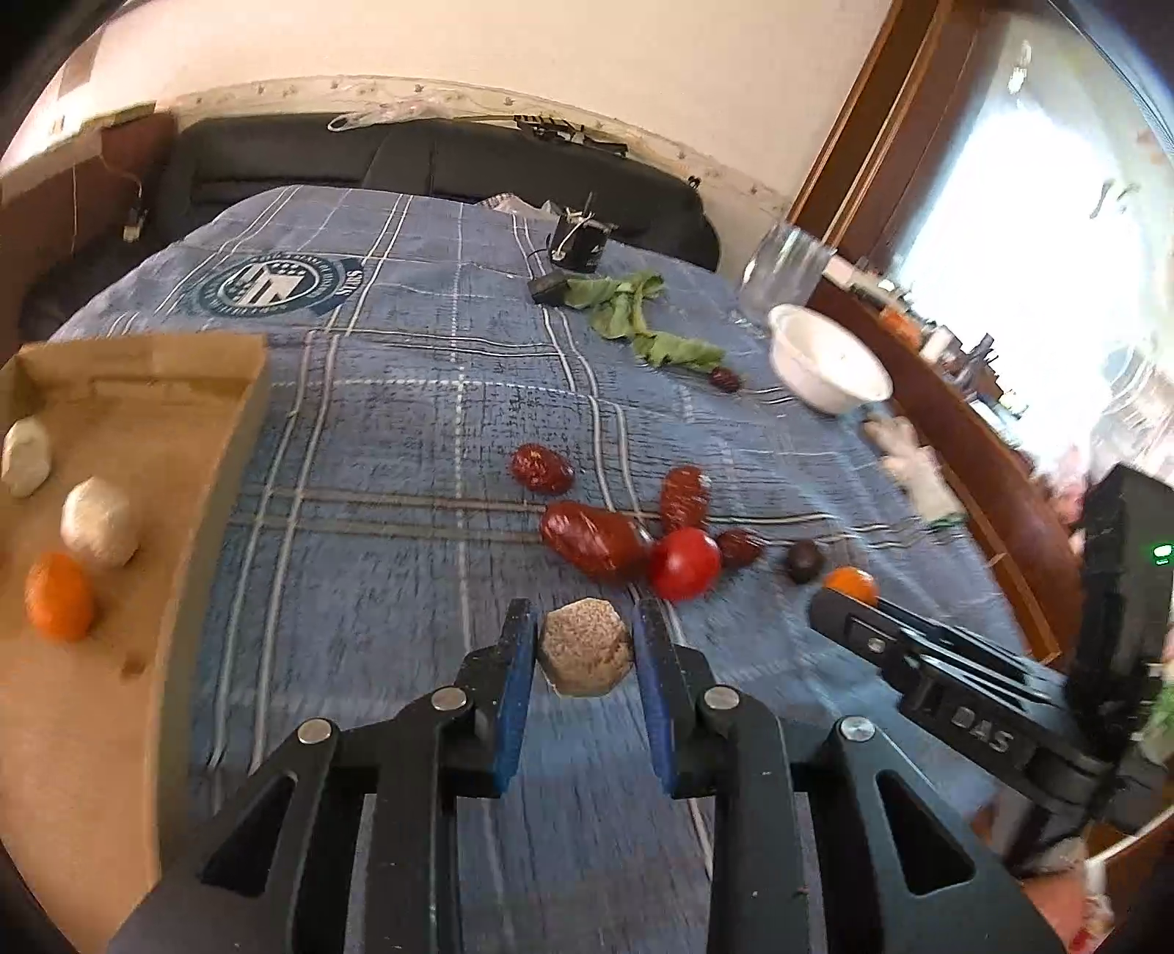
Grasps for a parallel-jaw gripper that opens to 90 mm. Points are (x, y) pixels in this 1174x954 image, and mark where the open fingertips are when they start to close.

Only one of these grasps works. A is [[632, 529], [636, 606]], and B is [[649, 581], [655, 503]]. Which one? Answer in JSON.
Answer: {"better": "A", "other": "blocked"}

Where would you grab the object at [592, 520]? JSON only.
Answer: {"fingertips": [[598, 630], [614, 502]]}

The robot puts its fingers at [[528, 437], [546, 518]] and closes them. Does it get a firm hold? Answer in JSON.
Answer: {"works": false, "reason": "blocked"}

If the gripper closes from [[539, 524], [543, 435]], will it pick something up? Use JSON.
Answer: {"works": false, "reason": "blocked"}

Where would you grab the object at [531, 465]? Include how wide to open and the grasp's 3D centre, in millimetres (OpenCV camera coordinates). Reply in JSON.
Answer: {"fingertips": [[479, 467], [598, 478]], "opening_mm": 57, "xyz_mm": [-20, -10, 207]}

